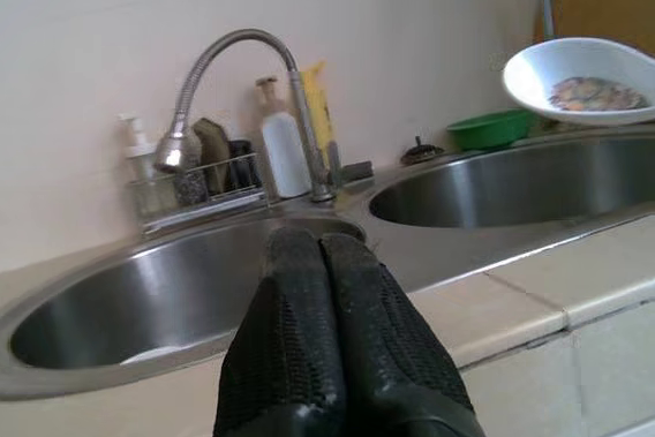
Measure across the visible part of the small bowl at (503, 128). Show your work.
Real size ≈ 12.4 cm
Endpoints: (453, 138), (532, 123)
Apparent size = √((532 − 453)² + (138 − 123)²) = 80 px
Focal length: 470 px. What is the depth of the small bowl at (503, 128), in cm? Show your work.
Depth = focal length × real size ÷ apparent size = 470 × 12.4 ÷ 80 = 72.8 cm
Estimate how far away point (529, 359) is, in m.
0.23
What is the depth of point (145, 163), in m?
0.69
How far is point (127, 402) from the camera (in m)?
0.26
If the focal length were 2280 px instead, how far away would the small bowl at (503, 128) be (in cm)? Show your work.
Depth = focal length × real size ÷ apparent size = 2280 × 12.4 ÷ 80 = 353.4 cm
